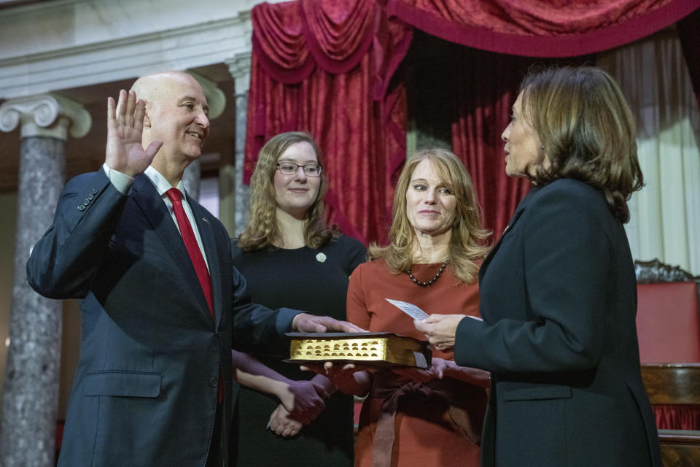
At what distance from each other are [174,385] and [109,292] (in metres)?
0.29

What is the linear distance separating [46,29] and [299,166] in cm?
458

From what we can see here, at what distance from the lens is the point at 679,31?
15.7ft

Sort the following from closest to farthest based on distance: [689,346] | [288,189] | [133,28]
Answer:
[288,189]
[689,346]
[133,28]

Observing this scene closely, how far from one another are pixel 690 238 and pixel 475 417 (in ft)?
11.9

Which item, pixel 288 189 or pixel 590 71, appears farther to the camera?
pixel 288 189

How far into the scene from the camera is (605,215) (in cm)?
152

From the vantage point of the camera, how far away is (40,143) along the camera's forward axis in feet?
21.7

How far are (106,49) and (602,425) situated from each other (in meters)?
5.83

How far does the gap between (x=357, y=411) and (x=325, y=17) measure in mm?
2766

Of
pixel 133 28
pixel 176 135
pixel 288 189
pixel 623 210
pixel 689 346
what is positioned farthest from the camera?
pixel 133 28

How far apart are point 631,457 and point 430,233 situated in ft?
3.60

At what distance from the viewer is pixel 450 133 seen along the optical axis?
5.64 m

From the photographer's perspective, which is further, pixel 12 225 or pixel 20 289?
pixel 12 225

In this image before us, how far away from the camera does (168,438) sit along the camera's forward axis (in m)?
1.85

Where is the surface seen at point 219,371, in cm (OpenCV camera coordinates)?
(-35, 37, 203)

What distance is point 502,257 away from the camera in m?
1.62

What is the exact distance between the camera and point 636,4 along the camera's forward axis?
434 centimetres

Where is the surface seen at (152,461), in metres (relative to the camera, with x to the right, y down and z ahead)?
(-0.48, 0.55, 1.82)

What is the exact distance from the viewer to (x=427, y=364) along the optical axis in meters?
1.94

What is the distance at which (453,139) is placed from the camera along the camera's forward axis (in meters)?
5.52

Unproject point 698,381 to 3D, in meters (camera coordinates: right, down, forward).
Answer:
(1.54, 0.65, 3.30)

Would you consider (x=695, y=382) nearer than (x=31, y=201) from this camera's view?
Yes
